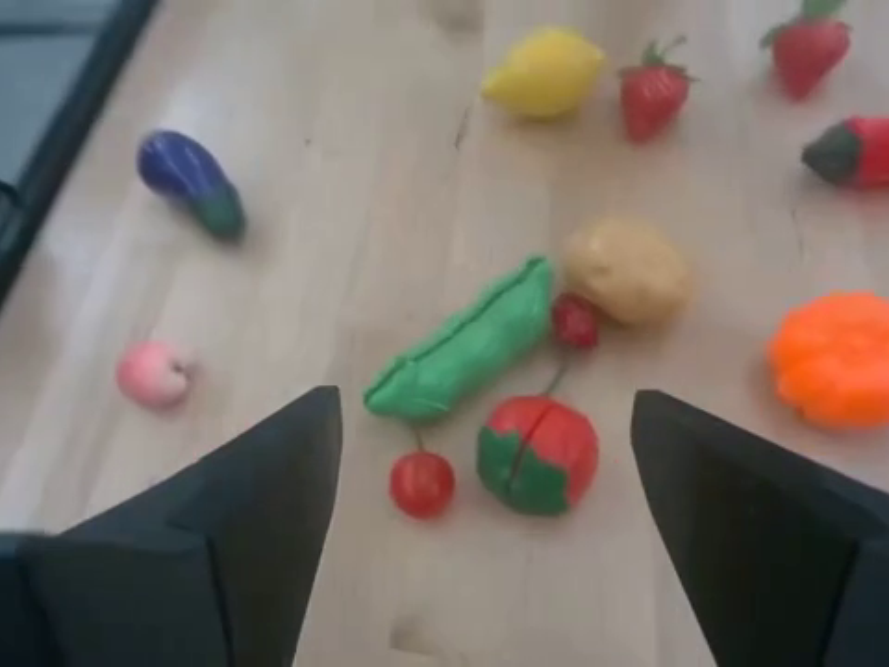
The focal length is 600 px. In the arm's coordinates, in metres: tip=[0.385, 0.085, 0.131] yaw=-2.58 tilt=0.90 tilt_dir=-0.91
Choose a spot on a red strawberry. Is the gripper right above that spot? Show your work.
Red strawberry: pixel (654, 82)
Going straight down, the gripper lands at: (500, 564)
Offset right in the image ≈ 0.088 m
Offset up in the image ≈ 0.217 m
Image right, in the arm's axes = (cos(yaw), sin(yaw)) = (cos(-2.58), sin(-2.58)) = (-0.846, -0.533)
Image up, in the arm's axes = (-sin(yaw), cos(yaw)) = (0.533, -0.846)
Move = offset right × image right + offset up × image up = 0.088 × (-0.846, -0.533) + 0.217 × (0.533, -0.846) = (0.041, -0.230) m
New position = tip + move = (0.385, 0.085) + (0.041, -0.230) = (0.426, -0.145) m
Distance to move = √(0.041² + (-0.230)²) = 0.234 m
Lined up (within 0.02 m)? 0.234 ≥ 0.02, so no
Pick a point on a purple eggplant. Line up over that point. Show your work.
Purple eggplant: pixel (180, 169)
Going straight down, the gripper lands at: (500, 564)
Offset right in the image ≈ -0.151 m
Offset up in the image ≈ 0.184 m
Image right, in the arm's axes = (cos(yaw), sin(yaw)) = (cos(-2.58), sin(-2.58)) = (-0.846, -0.533)
Image up, in the arm's axes = (-sin(yaw), cos(yaw)) = (0.533, -0.846)
Move = offset right × image right + offset up × image up = -0.151 × (-0.846, -0.533) + 0.184 × (0.533, -0.846) = (0.226, -0.075) m
New position = tip + move = (0.385, 0.085) + (0.226, -0.075) = (0.611, 0.010) m
Distance to move = √(0.226² + (-0.075)²) = 0.238 m
Lined up already (within 0.02 m)? 0.238 ≥ 0.02, so no
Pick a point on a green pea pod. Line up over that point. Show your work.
Green pea pod: pixel (493, 332)
Going straight down, the gripper lands at: (500, 564)
Offset right in the image ≈ 0.002 m
Offset up in the image ≈ 0.085 m
Image right, in the arm's axes = (cos(yaw), sin(yaw)) = (cos(-2.58), sin(-2.58)) = (-0.846, -0.533)
Image up, in the arm's axes = (-sin(yaw), cos(yaw)) = (0.533, -0.846)
Move = offset right × image right + offset up × image up = 0.002 × (-0.846, -0.533) + 0.085 × (0.533, -0.846) = (0.044, -0.073) m
New position = tip + move = (0.385, 0.085) + (0.044, -0.073) = (0.429, 0.012) m
Distance to move = √(0.044² + (-0.073)²) = 0.085 m
Lined up already (within 0.02 m)? 0.085 ≥ 0.02, so no
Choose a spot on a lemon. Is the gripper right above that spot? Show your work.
Lemon: pixel (543, 80)
Going straight down, the gripper lands at: (500, 564)
Offset right in the image ≈ 0.035 m
Offset up in the image ≈ 0.223 m
Image right, in the arm's axes = (cos(yaw), sin(yaw)) = (cos(-2.58), sin(-2.58)) = (-0.846, -0.533)
Image up, in the arm's axes = (-sin(yaw), cos(yaw)) = (0.533, -0.846)
Move = offset right × image right + offset up × image up = 0.035 × (-0.846, -0.533) + 0.223 × (0.533, -0.846) = (0.089, -0.207) m
New position = tip + move = (0.385, 0.085) + (0.089, -0.207) = (0.474, -0.122) m
Distance to move = √(0.089² + (-0.207)²) = 0.225 m
Lined up (within 0.02 m)? 0.225 ≥ 0.02, so no
